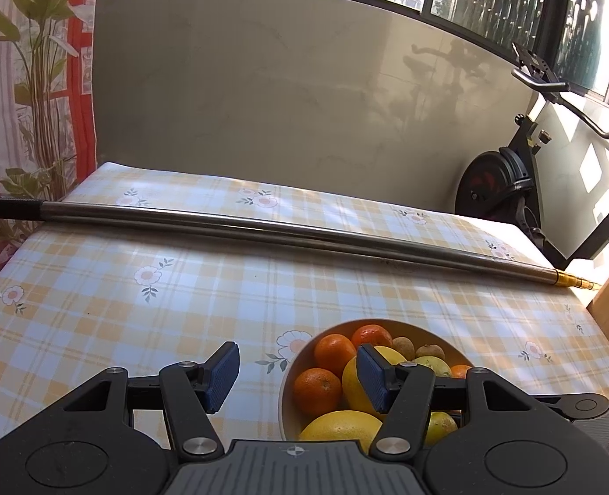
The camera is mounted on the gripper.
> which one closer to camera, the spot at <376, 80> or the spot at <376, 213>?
The spot at <376, 213>
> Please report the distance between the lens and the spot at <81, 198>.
Approximately 42.7 cm
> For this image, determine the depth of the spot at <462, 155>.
Approximately 152.5 cm
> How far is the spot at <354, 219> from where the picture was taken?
Approximately 51.6 cm
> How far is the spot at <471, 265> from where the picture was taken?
Approximately 44.2 cm
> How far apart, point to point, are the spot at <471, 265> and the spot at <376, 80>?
Approximately 117.6 cm
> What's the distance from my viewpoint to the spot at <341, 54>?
Approximately 124.7 cm
